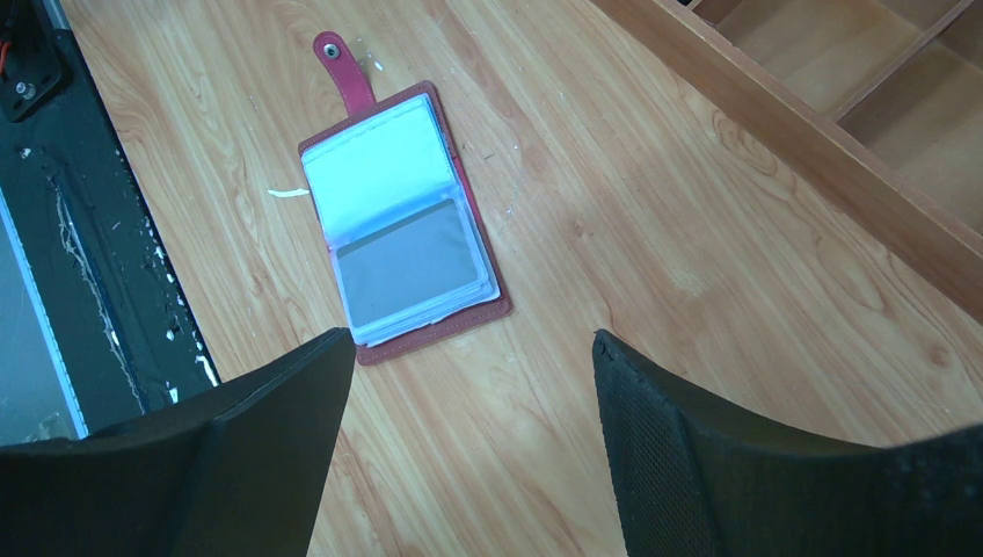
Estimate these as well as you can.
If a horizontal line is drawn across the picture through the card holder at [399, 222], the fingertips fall below it.
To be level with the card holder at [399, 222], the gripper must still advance 14 cm.
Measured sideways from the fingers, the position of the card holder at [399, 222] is 5 cm to the left.
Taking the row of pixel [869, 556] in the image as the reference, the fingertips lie above it.
